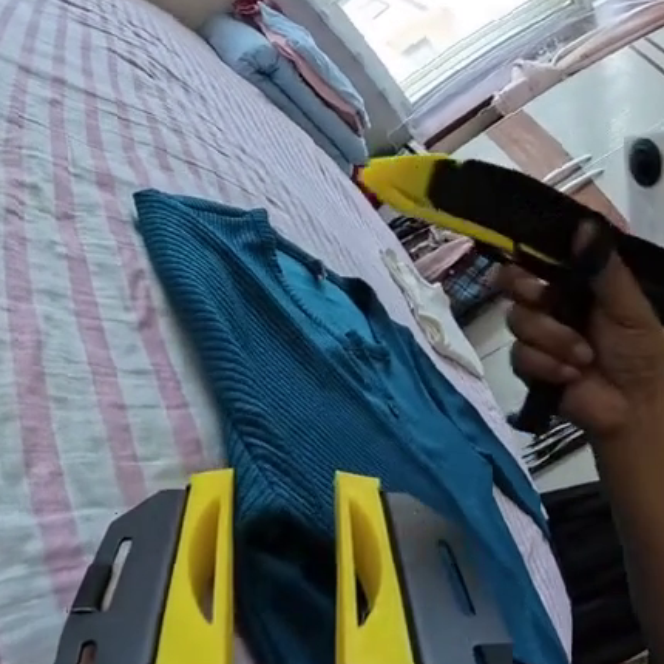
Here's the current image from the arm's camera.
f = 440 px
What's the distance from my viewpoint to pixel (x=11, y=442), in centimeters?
I'd say 15.2 cm.

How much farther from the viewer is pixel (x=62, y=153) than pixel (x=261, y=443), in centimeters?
My estimate is 8.9 cm.

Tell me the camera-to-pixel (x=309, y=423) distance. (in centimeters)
It's 33.8 cm away.

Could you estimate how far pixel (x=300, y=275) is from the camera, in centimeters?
Roughly 58.2 cm from the viewpoint.

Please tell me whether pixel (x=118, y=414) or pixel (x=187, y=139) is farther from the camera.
My answer is pixel (x=187, y=139).

